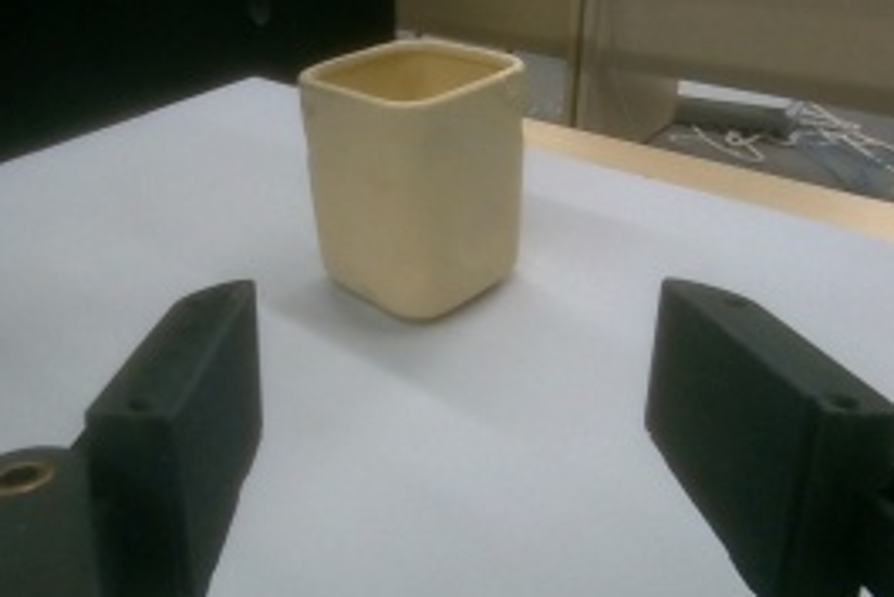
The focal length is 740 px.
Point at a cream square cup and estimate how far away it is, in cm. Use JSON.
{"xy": [413, 106], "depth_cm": 28.6}
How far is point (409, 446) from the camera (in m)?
0.283
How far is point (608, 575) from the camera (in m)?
0.231
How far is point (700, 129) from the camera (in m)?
2.228
